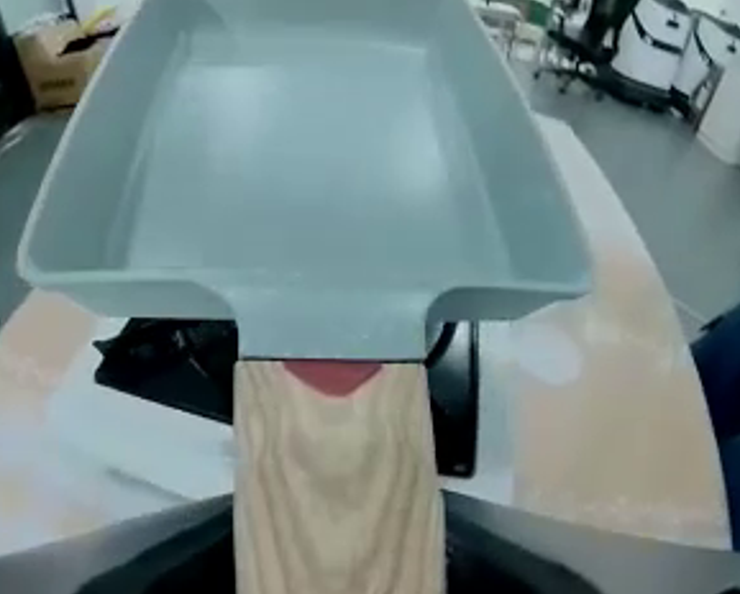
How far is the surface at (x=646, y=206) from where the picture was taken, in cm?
198.8 centimeters
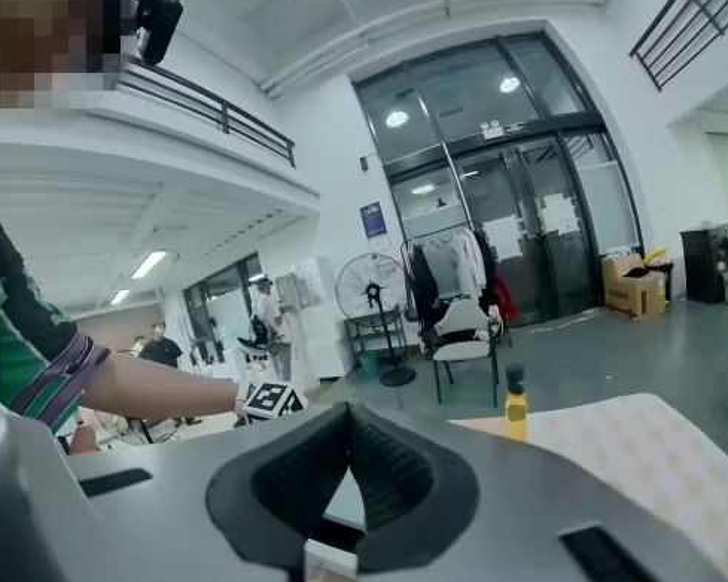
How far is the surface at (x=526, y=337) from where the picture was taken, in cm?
264.6 centimeters
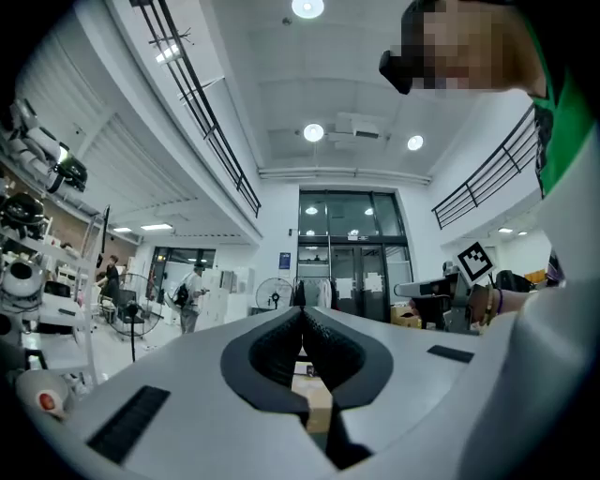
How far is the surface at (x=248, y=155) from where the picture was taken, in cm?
376.3 centimeters
